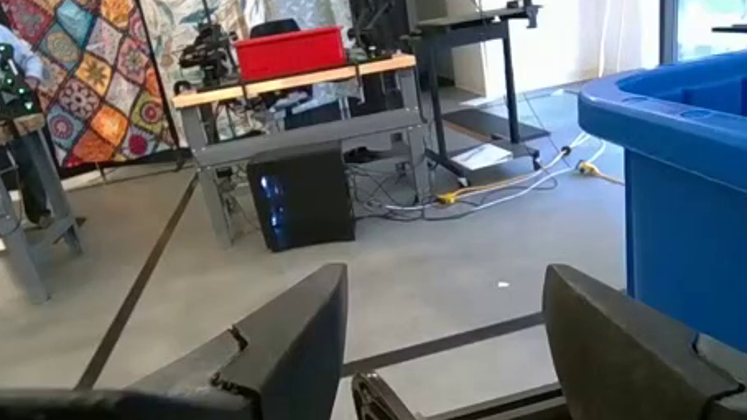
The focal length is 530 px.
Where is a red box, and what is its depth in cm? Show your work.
Location: (305, 51)
Edge pixels: (238, 62), (342, 45)
Size in pixels = √((342 - 238)² + (62 - 45)²) = 105 px
Real size ≈ 53.0 cm
Distance from the camera = focal length · real size / size in pixels = 530 · 53.0 / 105 = 267.5 cm
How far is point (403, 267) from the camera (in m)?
2.388
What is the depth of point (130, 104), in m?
4.835
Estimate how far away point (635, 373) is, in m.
0.072
